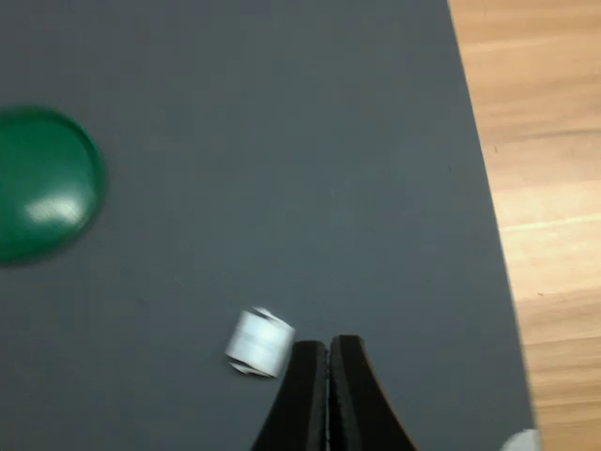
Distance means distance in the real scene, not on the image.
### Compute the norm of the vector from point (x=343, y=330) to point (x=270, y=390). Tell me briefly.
Approximately 9.0 cm.

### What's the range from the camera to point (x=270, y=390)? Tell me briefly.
19.7 cm.

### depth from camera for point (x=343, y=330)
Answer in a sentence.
It's roughly 21.7 cm from the lens.

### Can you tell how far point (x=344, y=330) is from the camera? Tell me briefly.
21.7 cm, roughly.

